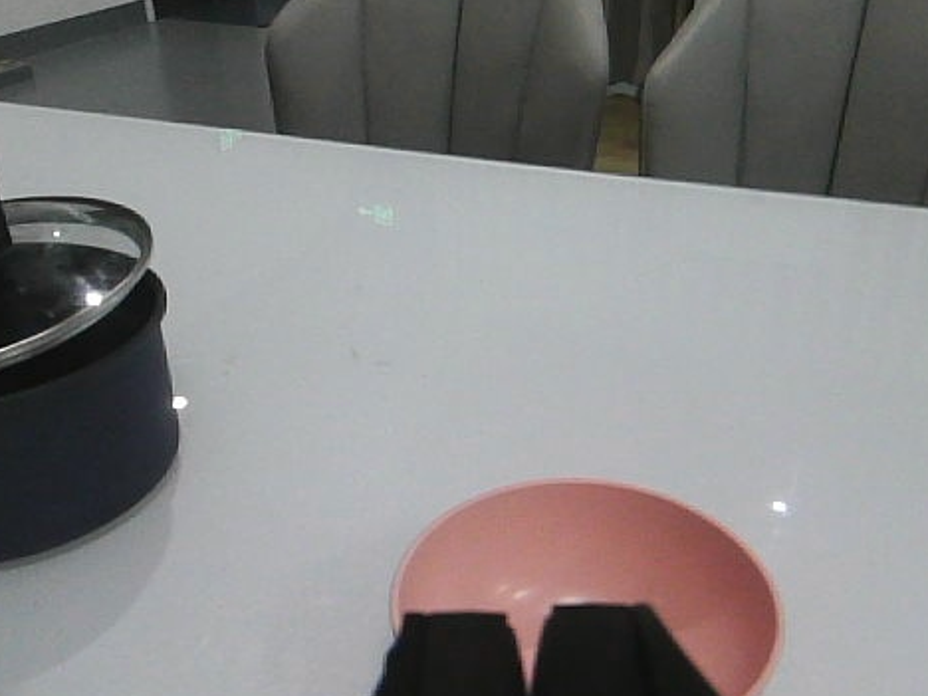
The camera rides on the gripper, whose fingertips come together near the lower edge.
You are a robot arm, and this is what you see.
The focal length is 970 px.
how far to the bowl located at (526, 548) from the fingertips
Reply in plain English.
Around 0.28 m to the bowl located at (526, 548).

